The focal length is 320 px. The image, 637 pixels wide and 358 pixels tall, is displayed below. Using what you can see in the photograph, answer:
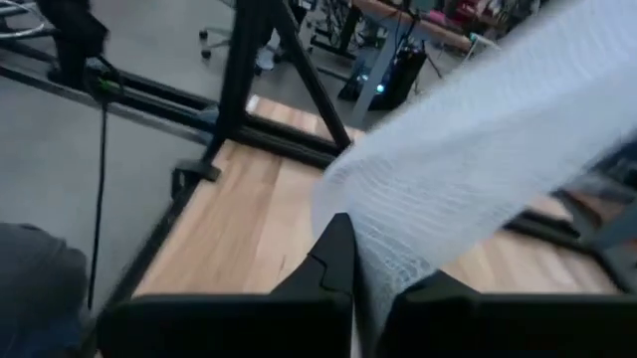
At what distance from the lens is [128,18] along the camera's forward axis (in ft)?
7.675

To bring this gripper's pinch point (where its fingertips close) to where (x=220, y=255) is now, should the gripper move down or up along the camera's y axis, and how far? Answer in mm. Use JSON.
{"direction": "down", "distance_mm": 68}

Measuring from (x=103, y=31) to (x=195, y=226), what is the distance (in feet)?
1.109

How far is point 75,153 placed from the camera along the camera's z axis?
1282 millimetres

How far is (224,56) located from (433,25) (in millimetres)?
1463

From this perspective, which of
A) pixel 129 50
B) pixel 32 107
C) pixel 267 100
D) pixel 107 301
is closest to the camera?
pixel 107 301

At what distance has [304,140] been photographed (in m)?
0.567

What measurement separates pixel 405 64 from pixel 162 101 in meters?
2.216

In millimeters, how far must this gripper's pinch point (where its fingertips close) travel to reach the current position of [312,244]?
310

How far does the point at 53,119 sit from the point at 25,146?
19.1 cm

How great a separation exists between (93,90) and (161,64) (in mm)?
1728

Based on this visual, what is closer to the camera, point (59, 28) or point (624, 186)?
point (59, 28)

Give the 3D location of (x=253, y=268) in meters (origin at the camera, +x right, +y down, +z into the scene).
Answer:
(-0.071, 0.102, 0.355)

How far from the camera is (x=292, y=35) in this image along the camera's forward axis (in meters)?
0.428

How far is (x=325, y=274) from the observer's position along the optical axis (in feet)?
0.211

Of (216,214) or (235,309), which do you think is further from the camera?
(216,214)

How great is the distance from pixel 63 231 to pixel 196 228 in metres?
0.967

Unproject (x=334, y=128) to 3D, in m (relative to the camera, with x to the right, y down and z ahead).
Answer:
(0.027, -0.074, 0.504)

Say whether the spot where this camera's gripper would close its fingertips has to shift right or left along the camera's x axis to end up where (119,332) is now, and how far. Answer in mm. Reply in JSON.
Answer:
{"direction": "left", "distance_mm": 32}

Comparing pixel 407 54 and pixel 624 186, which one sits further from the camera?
pixel 407 54

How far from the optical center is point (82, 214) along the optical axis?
1104 millimetres

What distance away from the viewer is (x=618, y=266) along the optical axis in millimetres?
589

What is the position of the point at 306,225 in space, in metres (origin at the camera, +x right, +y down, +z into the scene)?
(-0.016, 0.066, 0.434)

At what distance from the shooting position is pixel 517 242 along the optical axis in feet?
1.877

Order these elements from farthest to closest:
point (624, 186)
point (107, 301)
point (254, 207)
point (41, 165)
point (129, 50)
point (129, 50) > point (624, 186) > point (41, 165) > point (254, 207) > point (107, 301)

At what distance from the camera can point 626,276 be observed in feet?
1.869

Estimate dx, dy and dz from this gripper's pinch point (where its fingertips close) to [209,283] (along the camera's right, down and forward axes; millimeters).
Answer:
(-120, 90, 216)
